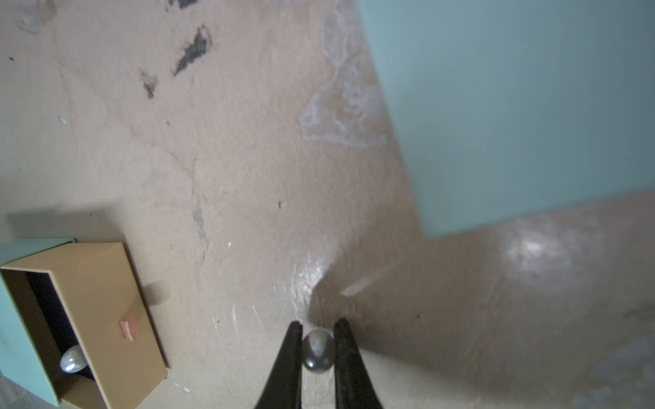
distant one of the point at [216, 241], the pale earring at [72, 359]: the pale earring at [72, 359]
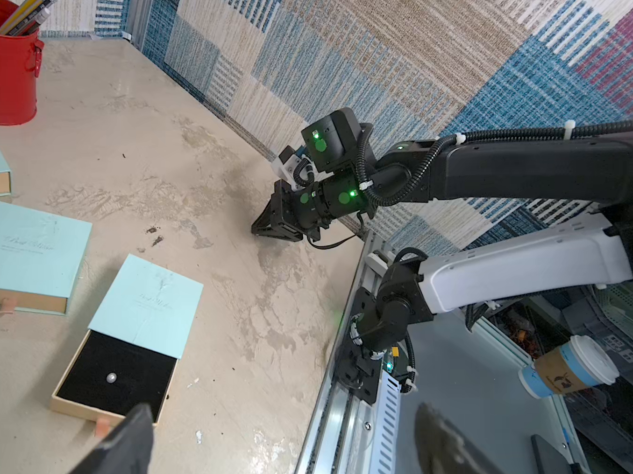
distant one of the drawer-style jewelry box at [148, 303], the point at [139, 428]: the drawer-style jewelry box at [148, 303]
